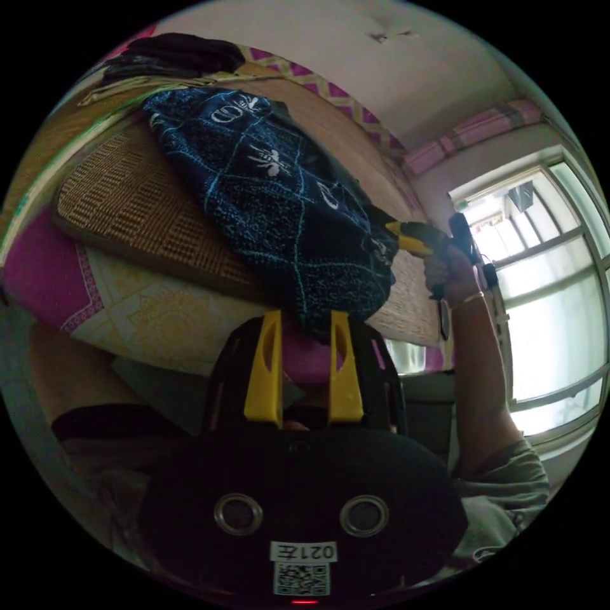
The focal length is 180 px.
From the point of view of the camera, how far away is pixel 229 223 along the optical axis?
17.4 cm

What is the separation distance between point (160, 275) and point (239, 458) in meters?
0.183

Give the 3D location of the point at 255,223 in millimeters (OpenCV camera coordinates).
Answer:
(-66, -106, 199)

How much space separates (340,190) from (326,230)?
0.201 m

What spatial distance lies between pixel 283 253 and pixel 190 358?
0.510 ft

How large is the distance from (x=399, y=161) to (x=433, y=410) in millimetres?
2492

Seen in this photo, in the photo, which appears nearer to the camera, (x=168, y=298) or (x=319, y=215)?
(x=168, y=298)

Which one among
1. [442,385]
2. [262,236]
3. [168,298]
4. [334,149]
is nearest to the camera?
[168,298]

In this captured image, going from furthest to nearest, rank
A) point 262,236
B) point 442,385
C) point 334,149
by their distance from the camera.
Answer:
point 442,385 > point 334,149 > point 262,236

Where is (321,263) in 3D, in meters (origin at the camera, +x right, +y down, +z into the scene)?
(0.016, -0.061, 0.227)

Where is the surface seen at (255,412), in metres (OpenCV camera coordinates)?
(-0.021, 0.040, 0.061)

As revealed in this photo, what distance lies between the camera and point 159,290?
0.140 metres

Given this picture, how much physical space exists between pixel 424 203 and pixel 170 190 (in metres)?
2.012

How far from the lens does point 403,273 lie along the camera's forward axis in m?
0.483

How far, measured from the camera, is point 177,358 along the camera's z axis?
0.466 ft

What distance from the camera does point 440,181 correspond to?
1.236 meters

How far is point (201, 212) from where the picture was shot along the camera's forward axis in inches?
6.94

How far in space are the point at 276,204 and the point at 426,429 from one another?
4.717 ft

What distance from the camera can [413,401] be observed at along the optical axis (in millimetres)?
1063

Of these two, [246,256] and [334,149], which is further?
[334,149]

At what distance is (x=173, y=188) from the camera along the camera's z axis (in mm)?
156

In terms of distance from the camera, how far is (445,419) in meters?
0.836
